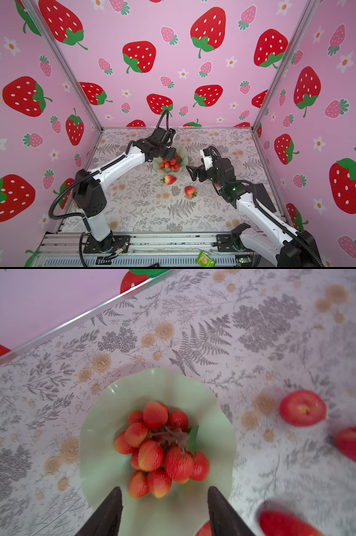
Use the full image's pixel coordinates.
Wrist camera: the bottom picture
**If the gripper were to line up with the apple at pixel (302, 409), would it shift left or right? Answer in a sentence.**
Relative to the end effector, the apple at pixel (302, 409) falls on the right.

**tcp to the apple at pixel (302, 409) along the approach axis, how far
Answer in a sentence.**
The apple at pixel (302, 409) lies ahead of the gripper tips, along the gripper axis, by 5 inches.

